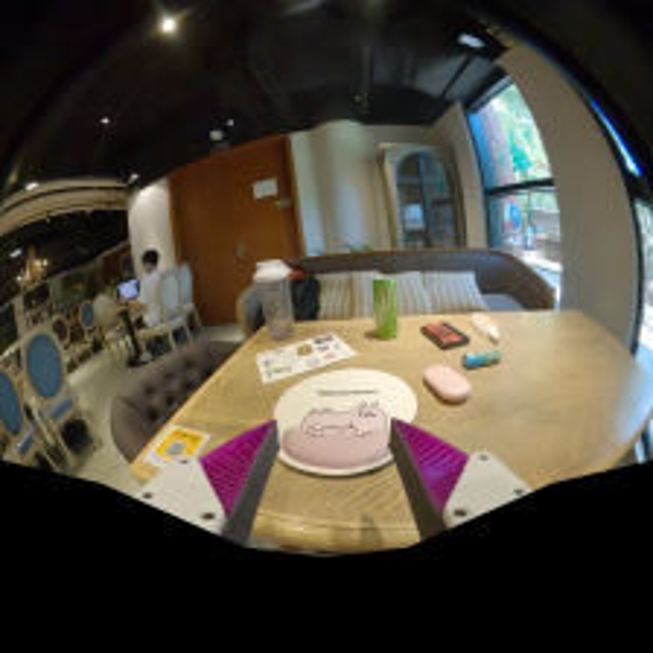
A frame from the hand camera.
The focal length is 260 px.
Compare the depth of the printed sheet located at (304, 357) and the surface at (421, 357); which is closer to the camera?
the surface at (421, 357)
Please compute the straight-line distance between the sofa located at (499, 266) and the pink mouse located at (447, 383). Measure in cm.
141.4 cm
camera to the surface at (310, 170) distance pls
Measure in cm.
268.4 cm
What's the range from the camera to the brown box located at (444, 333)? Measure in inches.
22.1 in
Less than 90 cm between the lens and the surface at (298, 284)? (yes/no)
no
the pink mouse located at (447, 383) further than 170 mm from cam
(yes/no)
yes
